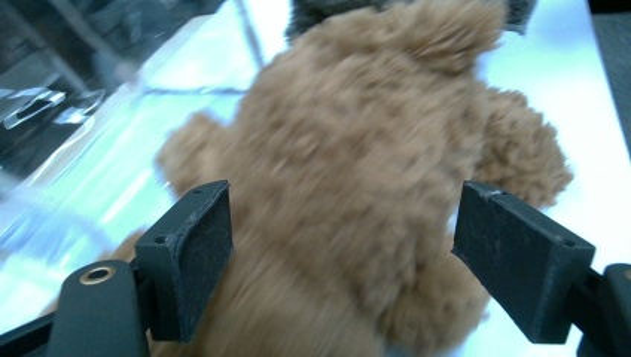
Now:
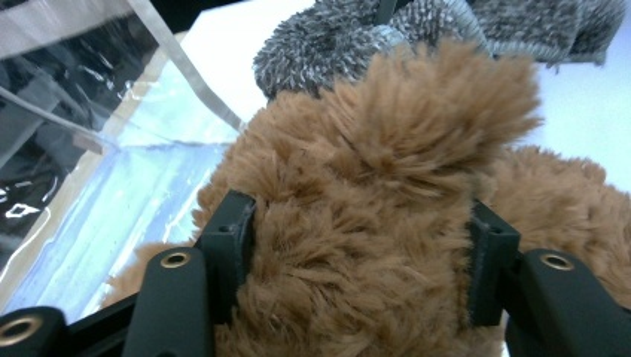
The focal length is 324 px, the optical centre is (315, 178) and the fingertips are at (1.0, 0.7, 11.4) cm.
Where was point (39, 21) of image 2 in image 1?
out of view
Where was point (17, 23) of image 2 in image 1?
out of view
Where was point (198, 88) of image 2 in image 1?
[244, 26]
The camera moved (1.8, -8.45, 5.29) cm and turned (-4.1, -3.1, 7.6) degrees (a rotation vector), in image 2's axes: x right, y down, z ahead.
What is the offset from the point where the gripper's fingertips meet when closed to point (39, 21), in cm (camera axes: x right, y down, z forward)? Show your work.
Same point in image 1: out of view, so can't triangulate
Depth ≈ 21.8 cm
Right of the camera ≈ -18.7 cm
Down from the camera ≈ -10.7 cm
Offset = (right, down, depth) − fingertips = (-18.7, -10.7, 21.8) − (1.0, 0.7, 11.4) = (-19.7, -11.4, 10.4) cm
Between the fingers? no
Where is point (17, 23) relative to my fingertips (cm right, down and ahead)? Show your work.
Same point in image 1: out of view, so can't triangulate
Depth ≈ 21.9 cm
Right of the camera ≈ -20.3 cm
Down from the camera ≈ -10.6 cm
Offset = (right, down, depth) − fingertips = (-20.3, -10.6, 21.9) − (1.0, 0.7, 11.4) = (-21.3, -11.3, 10.5) cm
Between the fingers? no
